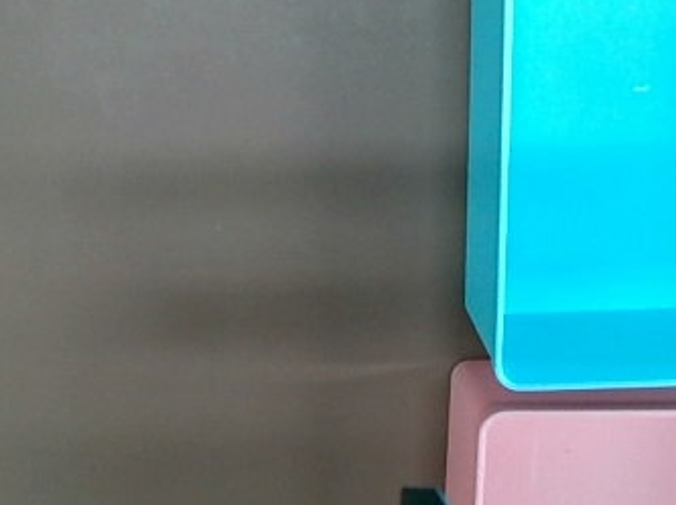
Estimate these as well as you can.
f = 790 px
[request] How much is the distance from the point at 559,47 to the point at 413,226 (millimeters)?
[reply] 148 millimeters
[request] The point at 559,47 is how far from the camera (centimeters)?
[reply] 52.5 centimeters
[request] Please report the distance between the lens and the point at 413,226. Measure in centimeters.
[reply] 54.2 centimeters
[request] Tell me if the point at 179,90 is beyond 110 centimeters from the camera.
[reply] no
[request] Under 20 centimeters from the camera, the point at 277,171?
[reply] no
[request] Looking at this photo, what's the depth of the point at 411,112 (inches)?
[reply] 20.6 inches
